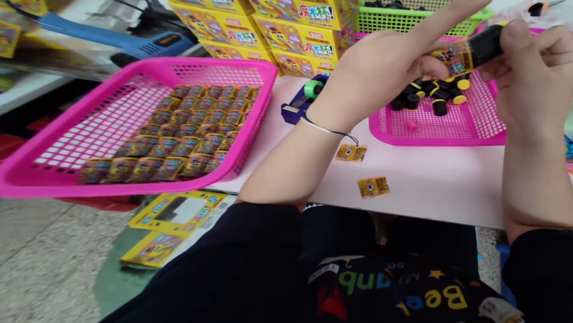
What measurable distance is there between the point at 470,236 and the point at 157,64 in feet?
2.714

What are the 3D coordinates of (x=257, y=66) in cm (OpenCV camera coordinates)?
(-6.1, -26.2, 48.5)

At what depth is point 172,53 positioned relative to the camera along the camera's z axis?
62.8 centimetres

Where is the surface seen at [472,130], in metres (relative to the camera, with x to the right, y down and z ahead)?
(0.366, -0.076, 0.323)

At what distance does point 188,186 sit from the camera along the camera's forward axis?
36.9 cm

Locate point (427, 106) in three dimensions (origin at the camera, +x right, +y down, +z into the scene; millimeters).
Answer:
(297, -160, 388)

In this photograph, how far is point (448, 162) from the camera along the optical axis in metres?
0.322

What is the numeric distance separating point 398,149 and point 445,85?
0.253m

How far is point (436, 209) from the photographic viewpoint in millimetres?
299

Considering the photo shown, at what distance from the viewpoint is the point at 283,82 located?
571 millimetres

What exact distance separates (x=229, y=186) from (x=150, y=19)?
0.743 m

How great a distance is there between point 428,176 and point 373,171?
0.334ft

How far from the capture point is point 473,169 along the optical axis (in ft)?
0.974

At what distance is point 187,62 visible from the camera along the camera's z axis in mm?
537

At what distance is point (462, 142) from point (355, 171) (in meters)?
0.200

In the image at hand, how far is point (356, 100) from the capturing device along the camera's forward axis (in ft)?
0.531

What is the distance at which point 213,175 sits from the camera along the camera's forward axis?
0.359 metres
